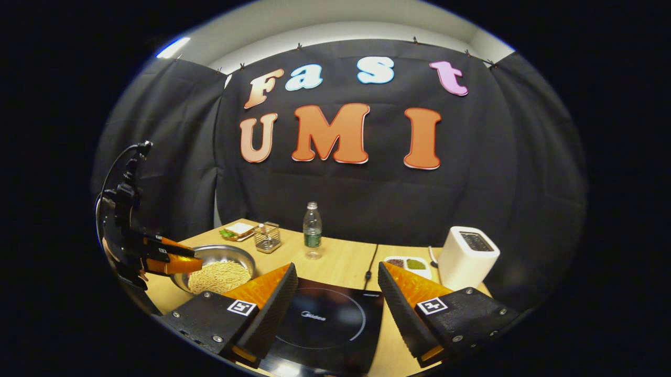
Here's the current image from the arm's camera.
- distance point (296, 132) and the white toaster near (468, 256)
- around 83.9 cm
- Of point (417, 221) and the white toaster near (468, 256), which has the smaller depth?
- the white toaster near (468, 256)
- How far off is point (234, 160) from whoever took this picture?
- around 89.0 cm
